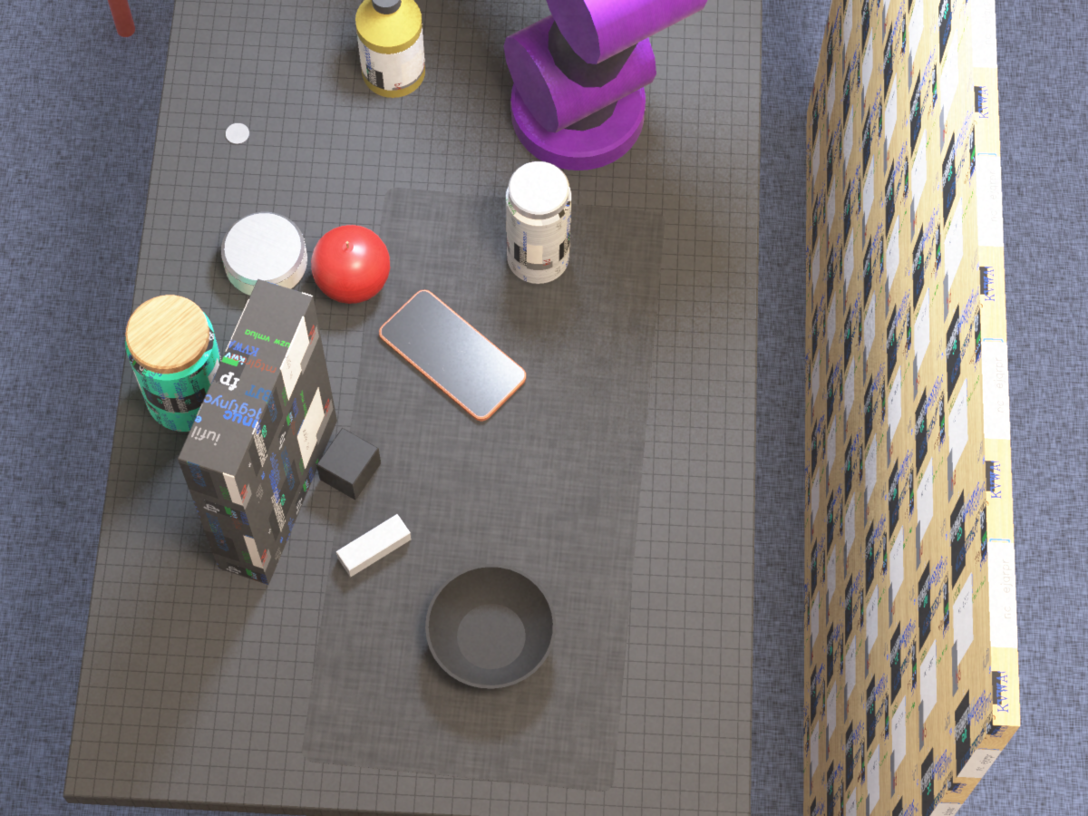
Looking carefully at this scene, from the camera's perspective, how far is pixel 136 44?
3392 millimetres

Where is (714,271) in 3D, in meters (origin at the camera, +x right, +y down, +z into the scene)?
(0.176, -0.140, 2.297)

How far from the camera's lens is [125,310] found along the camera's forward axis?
321.0 centimetres

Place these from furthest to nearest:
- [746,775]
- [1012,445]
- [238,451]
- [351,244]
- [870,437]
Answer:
[1012,445] → [870,437] → [351,244] → [746,775] → [238,451]

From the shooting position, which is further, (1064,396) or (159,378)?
(1064,396)

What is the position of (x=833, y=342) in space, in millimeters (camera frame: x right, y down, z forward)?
(369, -84, 2844)

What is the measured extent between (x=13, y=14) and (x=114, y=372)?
632 mm

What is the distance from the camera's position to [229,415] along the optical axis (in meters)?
1.926

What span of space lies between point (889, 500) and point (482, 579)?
43.7cm

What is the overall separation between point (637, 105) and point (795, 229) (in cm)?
97.4

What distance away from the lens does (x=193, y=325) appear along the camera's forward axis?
2.103m

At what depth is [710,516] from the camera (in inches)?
86.17

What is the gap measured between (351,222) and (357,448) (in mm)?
275

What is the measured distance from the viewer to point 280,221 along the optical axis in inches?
89.67

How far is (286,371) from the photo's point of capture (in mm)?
1967

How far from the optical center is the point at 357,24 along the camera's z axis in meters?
2.297

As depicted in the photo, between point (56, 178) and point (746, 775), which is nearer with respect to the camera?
point (746, 775)
